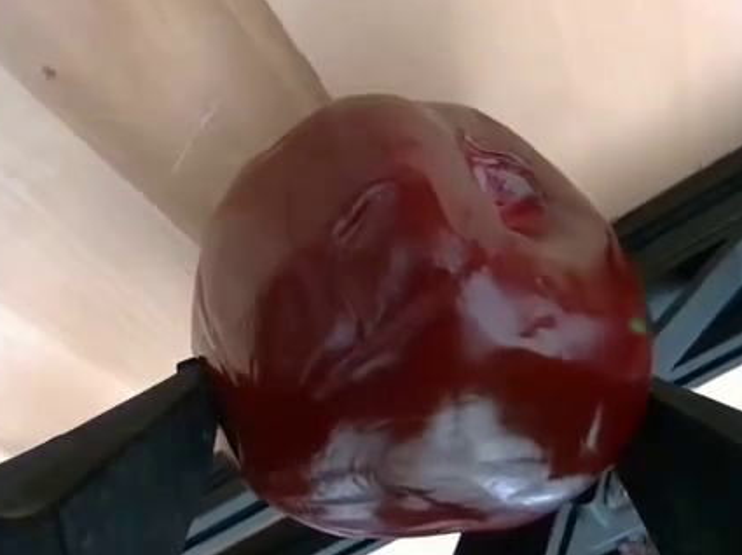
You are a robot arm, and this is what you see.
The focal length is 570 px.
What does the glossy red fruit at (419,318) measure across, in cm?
~7.6 cm.
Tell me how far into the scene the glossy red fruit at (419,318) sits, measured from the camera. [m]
~0.076 m.
